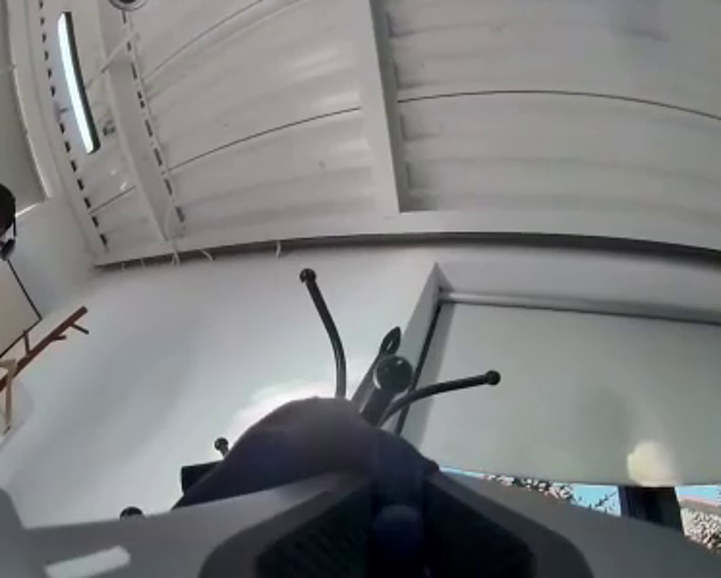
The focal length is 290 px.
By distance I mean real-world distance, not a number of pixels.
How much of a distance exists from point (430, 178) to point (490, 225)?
1.247ft

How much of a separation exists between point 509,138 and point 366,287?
0.90 meters

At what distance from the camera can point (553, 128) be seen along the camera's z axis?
3.344ft

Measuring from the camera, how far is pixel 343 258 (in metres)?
1.47

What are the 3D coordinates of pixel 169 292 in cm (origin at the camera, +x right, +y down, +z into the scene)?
(-114.2, -0.3, 162.9)

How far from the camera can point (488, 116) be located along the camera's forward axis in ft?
3.67

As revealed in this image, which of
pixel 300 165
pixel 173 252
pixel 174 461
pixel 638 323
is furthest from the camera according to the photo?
pixel 173 252

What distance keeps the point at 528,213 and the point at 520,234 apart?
0.420ft

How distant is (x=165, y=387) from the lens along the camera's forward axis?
846 mm

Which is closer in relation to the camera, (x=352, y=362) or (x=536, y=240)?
(x=352, y=362)

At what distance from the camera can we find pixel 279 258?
1.68 meters

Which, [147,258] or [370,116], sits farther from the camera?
[147,258]

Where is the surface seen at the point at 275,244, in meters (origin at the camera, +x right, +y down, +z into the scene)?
(-0.513, -0.272, 1.767)

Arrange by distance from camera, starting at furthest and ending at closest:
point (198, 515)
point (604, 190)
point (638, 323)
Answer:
point (604, 190) > point (638, 323) > point (198, 515)

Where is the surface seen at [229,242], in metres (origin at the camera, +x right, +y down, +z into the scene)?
(-0.847, -0.309, 1.852)

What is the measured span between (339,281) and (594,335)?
3.420 feet

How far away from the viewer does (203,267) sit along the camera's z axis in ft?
6.19

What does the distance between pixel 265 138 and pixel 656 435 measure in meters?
2.12

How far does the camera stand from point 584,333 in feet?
2.92

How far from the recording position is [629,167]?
92.5 cm

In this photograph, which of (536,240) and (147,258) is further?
(147,258)

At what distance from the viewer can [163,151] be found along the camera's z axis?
1.93 metres

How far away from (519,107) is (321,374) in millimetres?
1293
